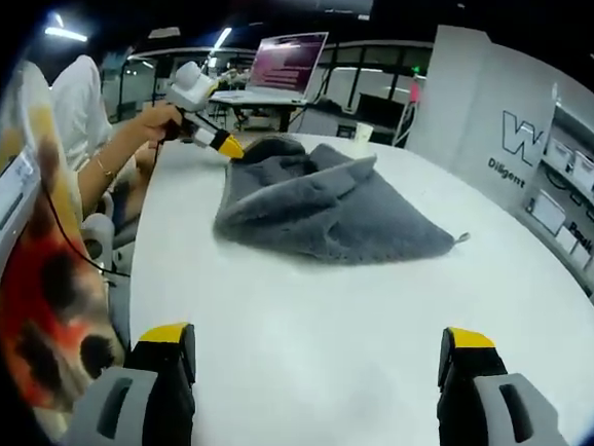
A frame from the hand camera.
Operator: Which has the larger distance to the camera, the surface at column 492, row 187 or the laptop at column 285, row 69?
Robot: My answer is the surface at column 492, row 187.
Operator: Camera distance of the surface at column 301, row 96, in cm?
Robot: Maybe 56.9 cm.
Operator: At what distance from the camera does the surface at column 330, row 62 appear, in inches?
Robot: Around 161.0 in.
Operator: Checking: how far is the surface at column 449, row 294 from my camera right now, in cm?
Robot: Approximately 19.7 cm.
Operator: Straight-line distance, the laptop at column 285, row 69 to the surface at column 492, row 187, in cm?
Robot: It comes to 251.5 cm.
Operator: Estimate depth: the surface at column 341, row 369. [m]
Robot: 0.126 m, roughly.
